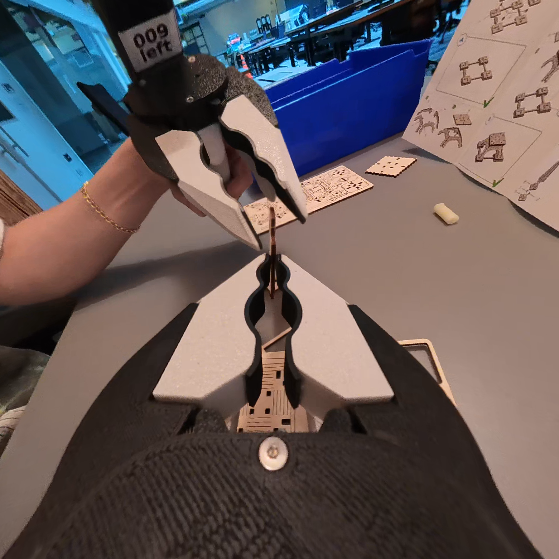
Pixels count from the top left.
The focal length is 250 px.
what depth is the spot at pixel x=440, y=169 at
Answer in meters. Roughly 0.309 meters
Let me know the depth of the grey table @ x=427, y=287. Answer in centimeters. Roughly 20.0 centimeters
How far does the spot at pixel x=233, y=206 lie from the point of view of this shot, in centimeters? Roughly 14.5 centimeters
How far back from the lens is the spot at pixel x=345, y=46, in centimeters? Roughly 305.4 centimeters
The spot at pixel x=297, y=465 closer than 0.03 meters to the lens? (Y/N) N
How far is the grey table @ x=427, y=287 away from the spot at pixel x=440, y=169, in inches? Roughly 7.6 inches
